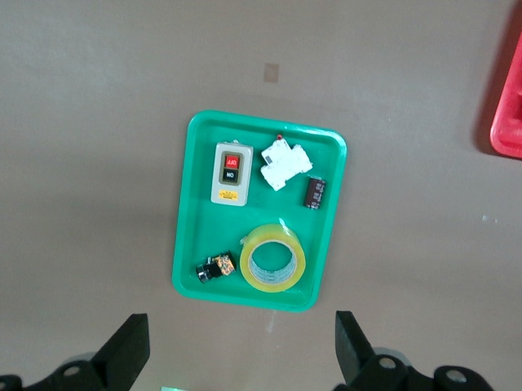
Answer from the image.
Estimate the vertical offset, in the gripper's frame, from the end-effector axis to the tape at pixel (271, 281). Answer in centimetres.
Down: 11.6 cm

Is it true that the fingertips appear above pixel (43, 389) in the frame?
Yep

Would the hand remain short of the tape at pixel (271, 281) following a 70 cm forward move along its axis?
Nope

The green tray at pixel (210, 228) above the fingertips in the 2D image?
Yep

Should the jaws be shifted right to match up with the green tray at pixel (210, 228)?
Nope

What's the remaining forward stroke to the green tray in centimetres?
About 40.8 cm

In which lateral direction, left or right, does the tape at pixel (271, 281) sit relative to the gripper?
Right

